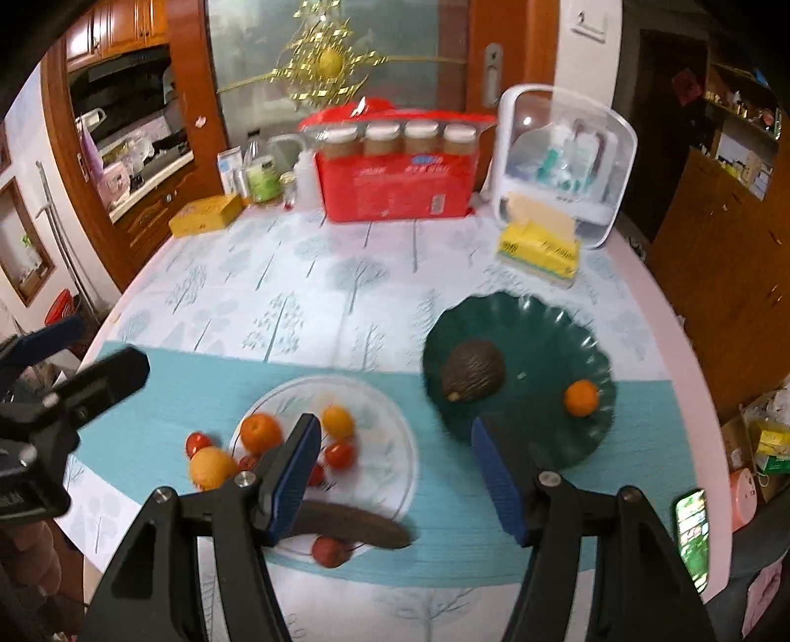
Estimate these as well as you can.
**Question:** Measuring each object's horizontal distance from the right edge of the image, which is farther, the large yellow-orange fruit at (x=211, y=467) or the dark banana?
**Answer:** the large yellow-orange fruit

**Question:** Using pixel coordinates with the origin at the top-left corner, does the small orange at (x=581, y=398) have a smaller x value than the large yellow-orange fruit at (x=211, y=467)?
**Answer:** no

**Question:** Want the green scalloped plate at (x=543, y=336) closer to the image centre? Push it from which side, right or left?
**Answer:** right

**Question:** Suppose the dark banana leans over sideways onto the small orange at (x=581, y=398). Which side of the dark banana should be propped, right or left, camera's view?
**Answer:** right

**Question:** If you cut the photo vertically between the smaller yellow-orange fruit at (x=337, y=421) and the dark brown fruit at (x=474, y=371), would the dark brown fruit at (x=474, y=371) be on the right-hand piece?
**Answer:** yes

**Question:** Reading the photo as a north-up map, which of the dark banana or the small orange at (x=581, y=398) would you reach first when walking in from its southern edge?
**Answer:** the dark banana

